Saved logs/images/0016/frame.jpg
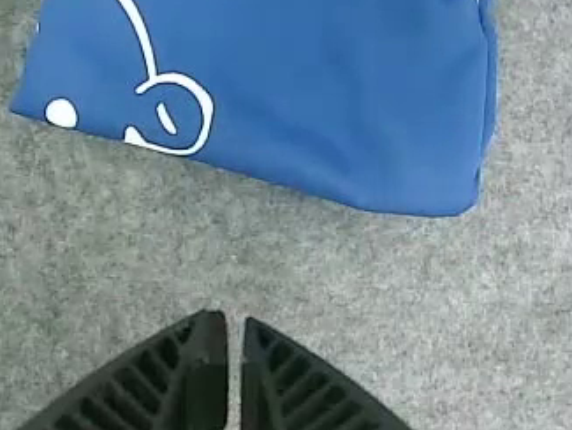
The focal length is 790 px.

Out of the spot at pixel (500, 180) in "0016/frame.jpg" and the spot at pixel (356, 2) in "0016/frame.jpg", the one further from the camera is the spot at pixel (500, 180) in "0016/frame.jpg".
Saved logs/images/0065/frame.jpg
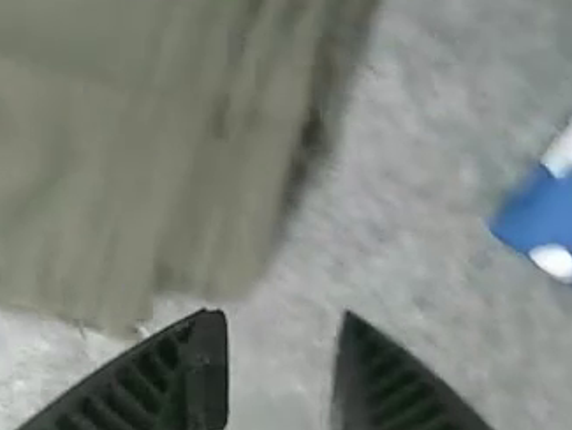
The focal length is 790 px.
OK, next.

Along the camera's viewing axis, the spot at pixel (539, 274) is 8.7 inches out.
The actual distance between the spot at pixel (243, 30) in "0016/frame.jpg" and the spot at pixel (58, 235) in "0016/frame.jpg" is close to 3.6 inches.
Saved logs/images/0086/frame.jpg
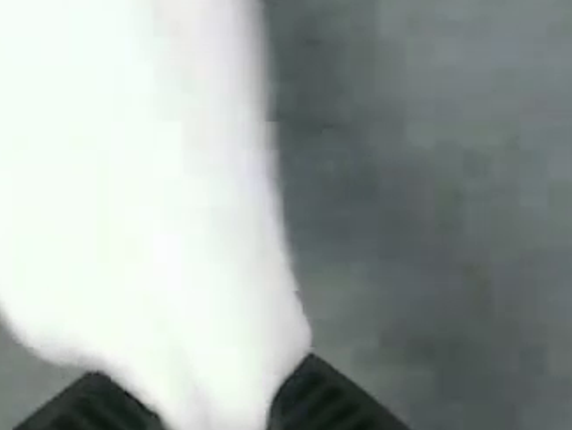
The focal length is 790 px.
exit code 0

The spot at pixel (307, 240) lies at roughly 12.0 inches from the camera.
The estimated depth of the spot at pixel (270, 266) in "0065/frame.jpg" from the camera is 8.7 inches.
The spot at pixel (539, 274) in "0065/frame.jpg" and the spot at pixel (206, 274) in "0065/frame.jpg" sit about 3.6 inches from each other.
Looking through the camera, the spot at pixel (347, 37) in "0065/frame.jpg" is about 7.8 inches away.
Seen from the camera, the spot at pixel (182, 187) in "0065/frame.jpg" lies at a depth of 8.4 inches.
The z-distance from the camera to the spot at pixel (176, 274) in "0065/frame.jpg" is 8.7 inches.
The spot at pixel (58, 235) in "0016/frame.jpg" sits 10.5 inches from the camera.
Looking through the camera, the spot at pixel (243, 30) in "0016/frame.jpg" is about 10.0 inches away.
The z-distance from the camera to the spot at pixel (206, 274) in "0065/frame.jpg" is 8.7 inches.
